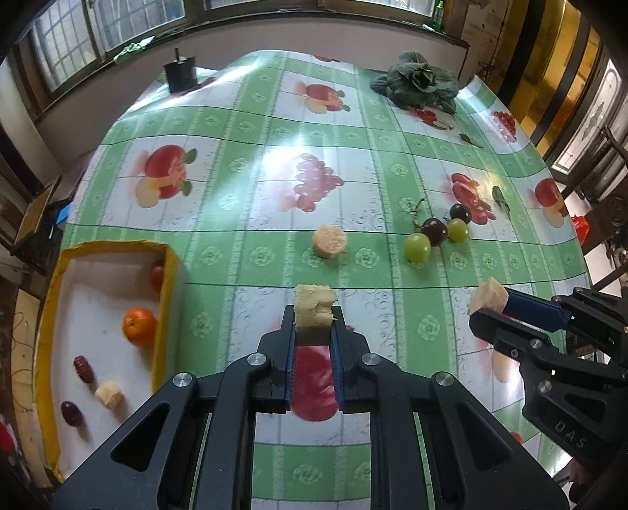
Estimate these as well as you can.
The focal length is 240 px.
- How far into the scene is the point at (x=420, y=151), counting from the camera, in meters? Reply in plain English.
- The point at (x=420, y=151) lies at roughly 0.307 metres from the camera.
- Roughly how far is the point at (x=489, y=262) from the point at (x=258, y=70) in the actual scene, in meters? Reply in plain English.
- In the real scene, the point at (x=489, y=262) and the point at (x=258, y=70) are separated by 0.460 metres, point to point.
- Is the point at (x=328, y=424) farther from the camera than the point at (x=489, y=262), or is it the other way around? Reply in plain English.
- For the point at (x=328, y=424) versus the point at (x=489, y=262), the deeper object is the point at (x=489, y=262).
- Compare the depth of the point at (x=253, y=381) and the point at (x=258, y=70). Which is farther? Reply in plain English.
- Comparing the point at (x=253, y=381) with the point at (x=258, y=70), the object at greater depth is the point at (x=258, y=70).
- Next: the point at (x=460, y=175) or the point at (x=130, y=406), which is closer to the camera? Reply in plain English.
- Of the point at (x=460, y=175) and the point at (x=130, y=406), the shallower in depth is the point at (x=130, y=406).
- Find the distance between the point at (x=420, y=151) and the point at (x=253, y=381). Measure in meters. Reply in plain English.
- The estimated distance from the point at (x=253, y=381) to the point at (x=420, y=151) is 0.352 metres.
